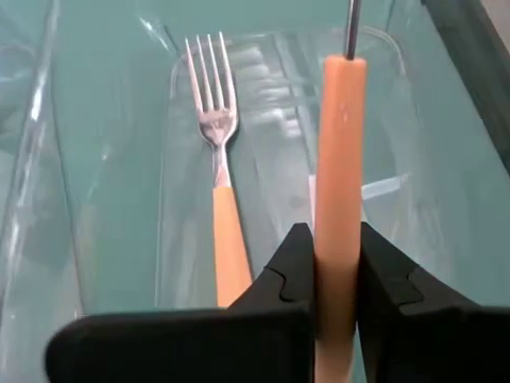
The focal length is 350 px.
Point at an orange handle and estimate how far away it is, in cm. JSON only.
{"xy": [233, 281], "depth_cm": 16.3}
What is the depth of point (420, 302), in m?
0.064
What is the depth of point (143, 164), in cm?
19.7
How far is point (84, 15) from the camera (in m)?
0.240
